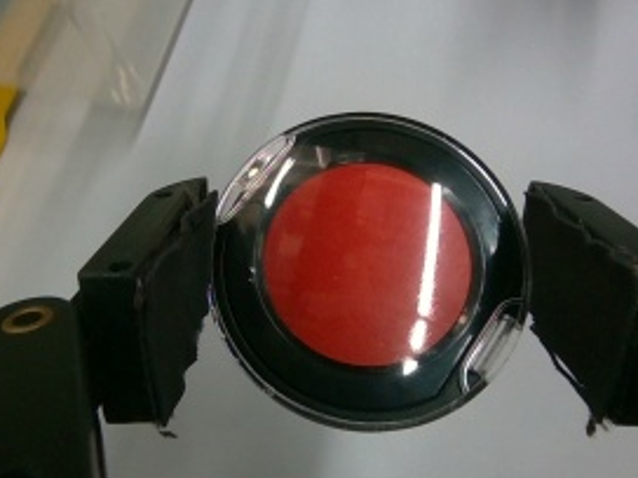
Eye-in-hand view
Judging by the image, how wide do you think the round red-faced disc is?
(A) 0.6 cm
(B) 3.4 cm
(C) 1.1 cm
(D) 1.9 cm
=> B
How far does the camera sit from the round red-faced disc?
(A) 8.4 cm
(B) 16.5 cm
(C) 62.7 cm
(D) 32.1 cm
=> A
